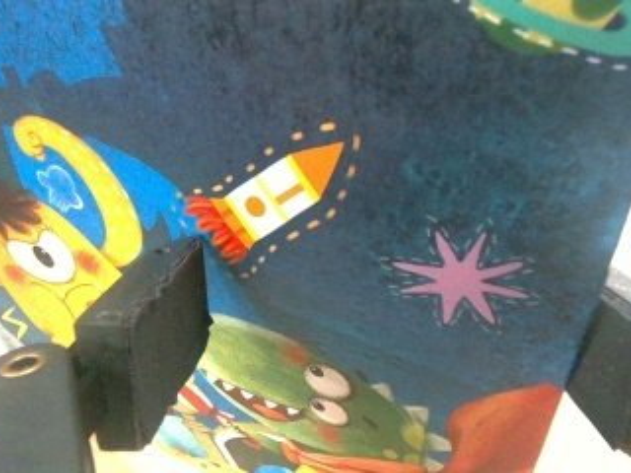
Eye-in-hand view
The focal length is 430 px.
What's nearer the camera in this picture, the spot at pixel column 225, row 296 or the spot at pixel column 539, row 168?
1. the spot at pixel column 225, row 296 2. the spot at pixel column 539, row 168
2
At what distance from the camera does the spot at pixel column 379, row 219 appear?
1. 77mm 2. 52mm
1
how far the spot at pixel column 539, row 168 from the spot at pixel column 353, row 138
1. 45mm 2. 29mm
2
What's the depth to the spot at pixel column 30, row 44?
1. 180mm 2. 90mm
2
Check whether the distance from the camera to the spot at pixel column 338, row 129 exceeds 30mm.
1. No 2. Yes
2
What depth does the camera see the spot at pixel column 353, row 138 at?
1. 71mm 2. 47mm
1
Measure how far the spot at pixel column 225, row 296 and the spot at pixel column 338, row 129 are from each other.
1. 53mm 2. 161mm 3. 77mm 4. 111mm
1
